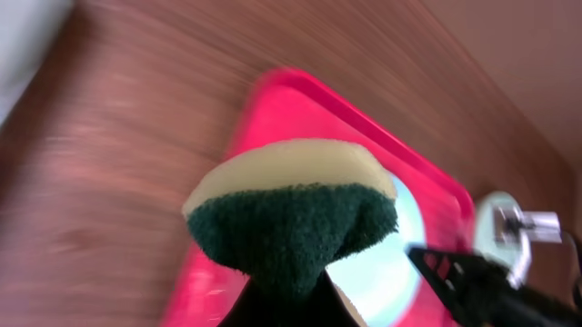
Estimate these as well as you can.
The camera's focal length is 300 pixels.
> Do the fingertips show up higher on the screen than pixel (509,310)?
yes
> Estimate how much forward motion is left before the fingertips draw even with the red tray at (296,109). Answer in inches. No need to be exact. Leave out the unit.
9
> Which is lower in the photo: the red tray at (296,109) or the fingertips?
the fingertips
